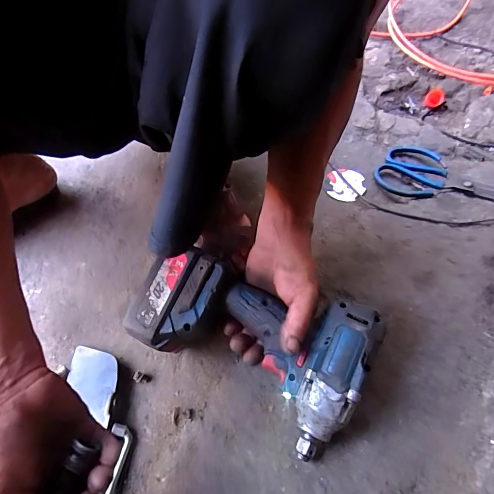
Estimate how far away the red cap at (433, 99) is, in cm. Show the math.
Edges: (422, 101), (445, 101)
Physical span parallel to the image plane ≈ 4.5 cm
Span in pixels = 445 − 422 = 23 px
Focal length ≈ 370 px
Depth = focal length × physical span ÷ span in pixels = 370 × 4.5 ÷ 23 = 72.4 cm
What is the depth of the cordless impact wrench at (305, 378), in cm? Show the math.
Edges: (139, 287), (361, 398)
Physical span parallel to the image plane ≈ 26.1 cm
Span in pixels = √((361 − 139)² + (398 − 287)²) = 248 px
Depth = focal length × physical span ÷ span in pixels = 370 × 26.1 ÷ 248 = 38.9 cm
